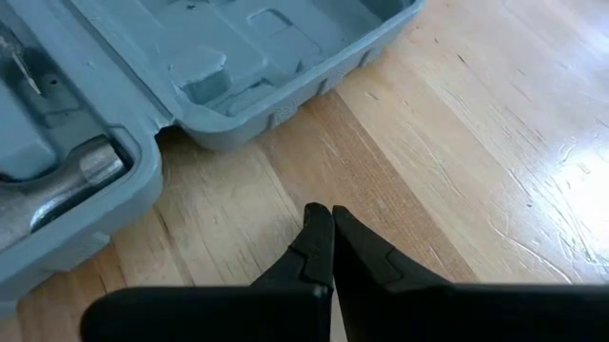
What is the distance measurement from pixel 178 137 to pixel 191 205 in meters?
0.029

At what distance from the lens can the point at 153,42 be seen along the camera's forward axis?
0.111 m

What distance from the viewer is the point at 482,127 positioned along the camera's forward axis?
0.459 feet

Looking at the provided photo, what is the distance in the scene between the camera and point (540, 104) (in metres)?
0.151

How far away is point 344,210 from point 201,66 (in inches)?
2.78

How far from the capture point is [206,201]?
10.9cm

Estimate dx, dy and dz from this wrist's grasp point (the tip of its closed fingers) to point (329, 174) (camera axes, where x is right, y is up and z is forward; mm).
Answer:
(-1, 18, 12)

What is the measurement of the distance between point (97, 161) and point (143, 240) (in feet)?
0.099

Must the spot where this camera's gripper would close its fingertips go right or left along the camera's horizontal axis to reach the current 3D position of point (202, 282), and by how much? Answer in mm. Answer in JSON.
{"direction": "left", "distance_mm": 44}

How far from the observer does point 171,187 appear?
0.109m

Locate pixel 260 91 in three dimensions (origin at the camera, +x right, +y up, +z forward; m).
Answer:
(-0.017, 0.031, 0.118)

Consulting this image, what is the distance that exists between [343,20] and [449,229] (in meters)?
0.108

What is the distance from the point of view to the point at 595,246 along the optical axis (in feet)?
0.400

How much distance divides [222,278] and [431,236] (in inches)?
3.04

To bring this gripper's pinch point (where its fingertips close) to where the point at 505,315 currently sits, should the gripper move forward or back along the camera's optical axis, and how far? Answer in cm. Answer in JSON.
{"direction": "back", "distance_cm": 7.4}

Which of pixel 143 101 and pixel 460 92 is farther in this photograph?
pixel 460 92

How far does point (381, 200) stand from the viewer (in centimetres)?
11.9

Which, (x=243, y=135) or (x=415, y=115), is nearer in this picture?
(x=243, y=135)

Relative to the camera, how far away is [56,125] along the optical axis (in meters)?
0.094

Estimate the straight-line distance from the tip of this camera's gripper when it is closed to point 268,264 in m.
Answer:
0.027

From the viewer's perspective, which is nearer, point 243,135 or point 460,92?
point 243,135

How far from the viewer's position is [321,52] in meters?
0.139

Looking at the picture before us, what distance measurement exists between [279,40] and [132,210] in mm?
93

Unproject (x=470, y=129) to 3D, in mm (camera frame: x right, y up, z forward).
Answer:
(75, 19, 139)

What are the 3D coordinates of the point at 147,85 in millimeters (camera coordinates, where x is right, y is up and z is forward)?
(-48, 26, 93)
